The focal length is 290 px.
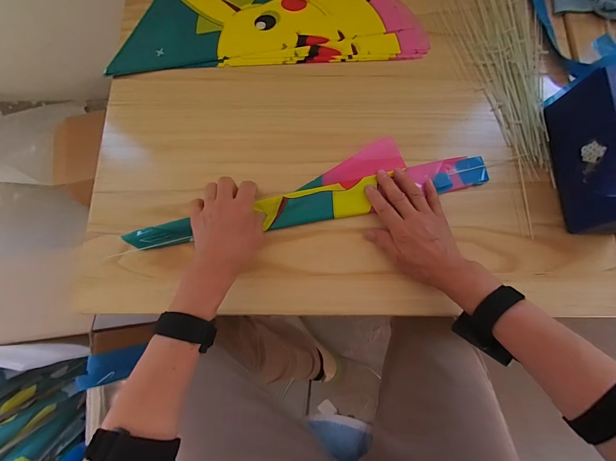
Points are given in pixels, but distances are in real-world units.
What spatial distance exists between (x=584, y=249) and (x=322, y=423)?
465mm

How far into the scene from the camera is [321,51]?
1.626 feet

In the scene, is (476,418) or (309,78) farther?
(309,78)

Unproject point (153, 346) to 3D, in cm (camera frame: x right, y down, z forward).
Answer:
(-15.2, 11.4, 28.7)

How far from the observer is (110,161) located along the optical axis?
0.46m

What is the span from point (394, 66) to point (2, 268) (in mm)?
1427

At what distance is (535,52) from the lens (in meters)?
0.48

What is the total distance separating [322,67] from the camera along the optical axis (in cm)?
49.5

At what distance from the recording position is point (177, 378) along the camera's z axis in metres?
0.28

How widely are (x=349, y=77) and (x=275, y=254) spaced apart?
324mm

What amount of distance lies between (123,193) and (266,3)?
0.41 m

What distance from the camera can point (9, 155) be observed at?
1012 millimetres

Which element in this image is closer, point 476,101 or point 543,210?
point 543,210

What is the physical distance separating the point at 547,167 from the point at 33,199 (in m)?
1.49

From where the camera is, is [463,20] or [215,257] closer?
[215,257]

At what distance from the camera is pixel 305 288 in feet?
1.47

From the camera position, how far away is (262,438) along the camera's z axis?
38.9 centimetres

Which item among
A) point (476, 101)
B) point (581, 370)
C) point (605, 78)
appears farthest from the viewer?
point (476, 101)

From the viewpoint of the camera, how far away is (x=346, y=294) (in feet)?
1.47

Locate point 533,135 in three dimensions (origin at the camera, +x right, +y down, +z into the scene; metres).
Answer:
(0.343, -0.144, 0.445)

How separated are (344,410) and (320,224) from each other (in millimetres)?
642

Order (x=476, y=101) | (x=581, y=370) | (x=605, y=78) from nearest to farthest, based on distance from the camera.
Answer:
(x=581, y=370), (x=605, y=78), (x=476, y=101)

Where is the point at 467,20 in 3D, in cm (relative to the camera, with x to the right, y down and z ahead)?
(27.6, -36.4, 50.6)
